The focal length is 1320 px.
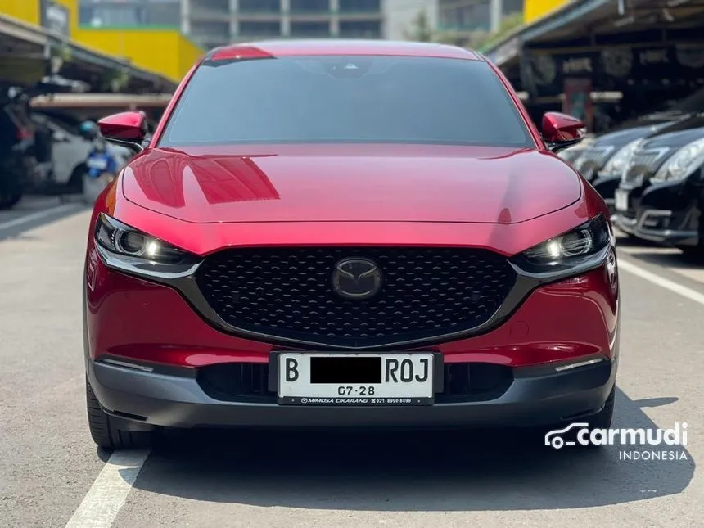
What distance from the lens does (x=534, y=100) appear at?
30188 millimetres

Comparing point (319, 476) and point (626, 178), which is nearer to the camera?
point (319, 476)

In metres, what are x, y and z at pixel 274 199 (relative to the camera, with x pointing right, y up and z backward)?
(-0.25, 0.21, -4.20)

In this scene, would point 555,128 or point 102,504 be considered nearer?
point 102,504

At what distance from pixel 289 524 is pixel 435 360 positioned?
651 mm

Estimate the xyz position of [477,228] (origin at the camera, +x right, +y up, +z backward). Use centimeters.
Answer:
(38, 11, -404)

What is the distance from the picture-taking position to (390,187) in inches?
170

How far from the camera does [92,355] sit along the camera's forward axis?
421 cm

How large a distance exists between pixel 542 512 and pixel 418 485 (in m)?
0.46

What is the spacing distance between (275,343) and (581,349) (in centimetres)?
96

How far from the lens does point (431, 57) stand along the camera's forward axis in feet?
19.4

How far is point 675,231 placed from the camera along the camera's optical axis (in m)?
10.8

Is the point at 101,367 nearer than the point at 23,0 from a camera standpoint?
Yes

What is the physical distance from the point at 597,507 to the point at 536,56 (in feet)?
74.4

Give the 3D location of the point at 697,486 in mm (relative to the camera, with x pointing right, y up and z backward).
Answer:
(1118, -720, -4266)

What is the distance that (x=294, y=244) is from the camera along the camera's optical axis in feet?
13.0

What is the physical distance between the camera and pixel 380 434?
484 cm

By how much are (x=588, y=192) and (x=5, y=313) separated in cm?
501

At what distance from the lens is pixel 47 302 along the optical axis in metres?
8.96

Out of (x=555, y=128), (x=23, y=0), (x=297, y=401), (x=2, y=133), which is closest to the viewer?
(x=297, y=401)

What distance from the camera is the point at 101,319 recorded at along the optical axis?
415 centimetres

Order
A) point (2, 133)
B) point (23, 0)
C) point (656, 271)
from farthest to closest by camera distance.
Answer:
point (23, 0) → point (2, 133) → point (656, 271)

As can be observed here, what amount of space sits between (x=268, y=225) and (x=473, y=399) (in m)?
0.82
